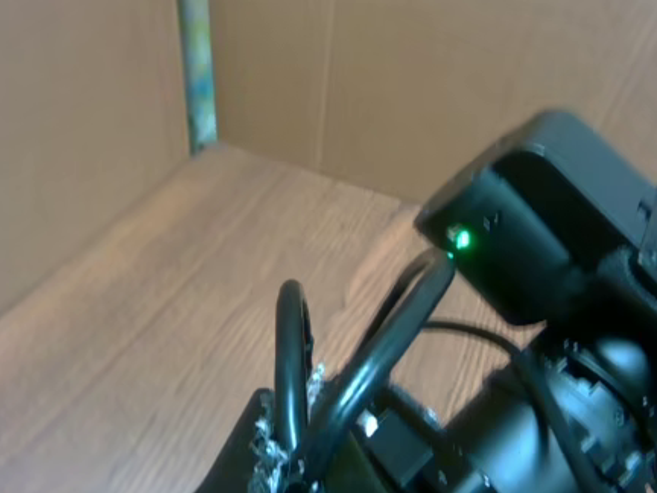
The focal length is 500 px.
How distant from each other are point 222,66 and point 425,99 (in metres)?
0.35

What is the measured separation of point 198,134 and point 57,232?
338mm

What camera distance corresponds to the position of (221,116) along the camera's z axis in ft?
2.96

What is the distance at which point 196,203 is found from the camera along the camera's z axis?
31.25 inches

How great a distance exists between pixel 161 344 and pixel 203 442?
138 millimetres

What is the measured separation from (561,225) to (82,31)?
1.994 feet

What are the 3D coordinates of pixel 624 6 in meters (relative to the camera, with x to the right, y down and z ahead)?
(0.325, -0.264, 0.554)

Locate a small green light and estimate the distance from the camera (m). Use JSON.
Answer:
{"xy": [461, 241], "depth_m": 0.187}

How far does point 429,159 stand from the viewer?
2.533 ft

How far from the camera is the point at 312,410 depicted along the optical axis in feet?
0.28

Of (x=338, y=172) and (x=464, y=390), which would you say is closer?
(x=464, y=390)

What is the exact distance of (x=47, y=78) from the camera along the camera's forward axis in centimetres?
55.4

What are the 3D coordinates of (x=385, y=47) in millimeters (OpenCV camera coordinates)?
(79, -278, 694)

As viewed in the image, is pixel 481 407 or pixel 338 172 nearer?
pixel 481 407

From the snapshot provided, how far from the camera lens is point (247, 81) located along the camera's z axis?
82.7 cm

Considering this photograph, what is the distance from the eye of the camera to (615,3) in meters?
0.56

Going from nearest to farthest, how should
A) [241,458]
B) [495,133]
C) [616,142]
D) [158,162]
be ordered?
[241,458] → [616,142] → [495,133] → [158,162]

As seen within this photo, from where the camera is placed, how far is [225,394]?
1.812 ft
